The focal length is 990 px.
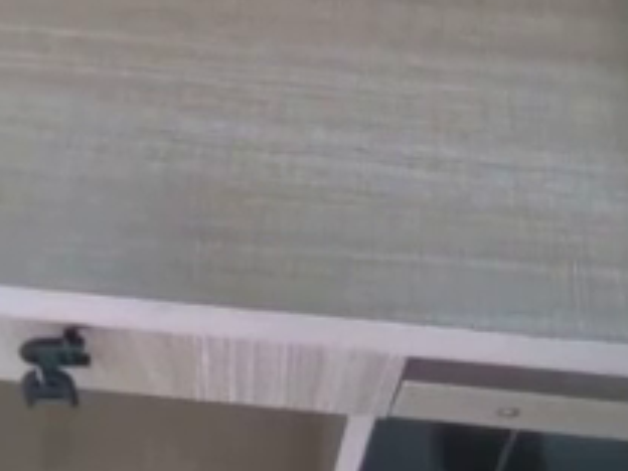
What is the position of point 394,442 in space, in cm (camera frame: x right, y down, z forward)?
(7.9, 22.0, 109.7)

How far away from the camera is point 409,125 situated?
427mm

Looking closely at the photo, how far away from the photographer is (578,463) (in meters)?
1.091

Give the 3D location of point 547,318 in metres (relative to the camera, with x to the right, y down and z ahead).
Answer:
(0.085, 0.031, 0.387)

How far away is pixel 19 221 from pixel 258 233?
0.308 ft

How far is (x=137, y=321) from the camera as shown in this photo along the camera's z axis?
0.388 metres

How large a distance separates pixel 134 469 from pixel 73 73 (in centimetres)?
58.1

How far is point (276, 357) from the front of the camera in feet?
1.452

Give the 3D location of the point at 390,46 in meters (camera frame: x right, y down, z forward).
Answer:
(0.032, -0.083, 0.448)

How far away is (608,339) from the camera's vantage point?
1.267ft

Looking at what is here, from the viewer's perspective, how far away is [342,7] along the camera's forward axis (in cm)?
45.8

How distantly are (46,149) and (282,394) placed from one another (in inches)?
6.75

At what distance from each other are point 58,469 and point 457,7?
0.629m

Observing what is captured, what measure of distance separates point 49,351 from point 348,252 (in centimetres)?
13.2

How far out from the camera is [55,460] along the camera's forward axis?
918 millimetres

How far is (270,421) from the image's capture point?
3.148 ft

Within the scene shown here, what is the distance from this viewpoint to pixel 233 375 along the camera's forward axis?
470 millimetres
